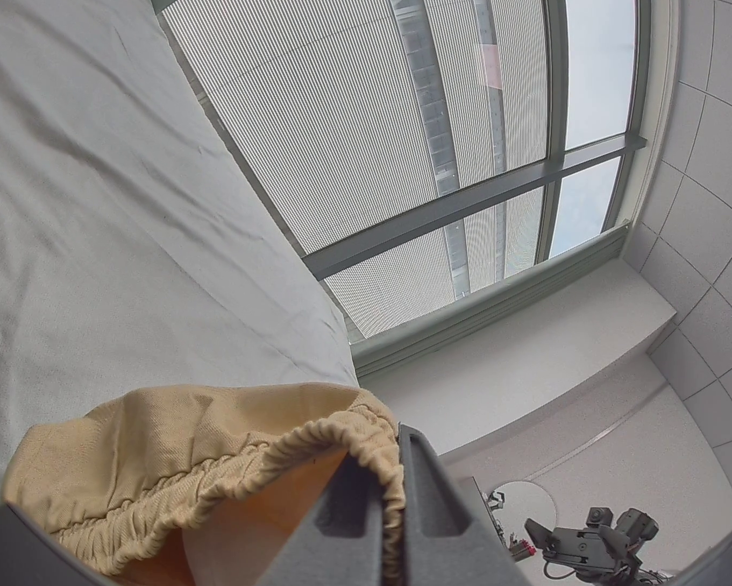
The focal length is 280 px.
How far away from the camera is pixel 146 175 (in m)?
0.434

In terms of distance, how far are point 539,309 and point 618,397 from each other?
1354 mm

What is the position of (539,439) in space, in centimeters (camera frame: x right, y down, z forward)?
(158.7, 138.2, 213.2)

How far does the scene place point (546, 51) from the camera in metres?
0.974

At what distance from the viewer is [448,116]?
117.7 centimetres

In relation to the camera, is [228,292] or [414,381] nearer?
[228,292]

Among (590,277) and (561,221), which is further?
(590,277)

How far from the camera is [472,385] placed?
1973 millimetres

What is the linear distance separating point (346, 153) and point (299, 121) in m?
0.260

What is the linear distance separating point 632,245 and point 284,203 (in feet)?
9.635

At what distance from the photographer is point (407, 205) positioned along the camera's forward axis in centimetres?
151.0

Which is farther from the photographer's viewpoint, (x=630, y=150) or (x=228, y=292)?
(x=630, y=150)

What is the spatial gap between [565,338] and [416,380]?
1.256 meters

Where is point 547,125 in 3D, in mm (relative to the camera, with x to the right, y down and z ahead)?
(1076, -1004, 1307)

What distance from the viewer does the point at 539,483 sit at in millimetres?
1930

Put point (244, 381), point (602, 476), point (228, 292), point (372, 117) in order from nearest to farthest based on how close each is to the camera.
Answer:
point (244, 381) → point (228, 292) → point (372, 117) → point (602, 476)

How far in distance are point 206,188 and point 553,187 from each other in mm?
1932

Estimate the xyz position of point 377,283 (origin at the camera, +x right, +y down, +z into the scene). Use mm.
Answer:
(69, -60, 1718)

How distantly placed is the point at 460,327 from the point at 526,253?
774 mm

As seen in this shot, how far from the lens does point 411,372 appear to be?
2174 mm

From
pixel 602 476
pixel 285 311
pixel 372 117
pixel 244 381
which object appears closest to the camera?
pixel 244 381

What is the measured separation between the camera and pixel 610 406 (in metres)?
2.022

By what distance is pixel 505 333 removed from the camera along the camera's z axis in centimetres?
211.4
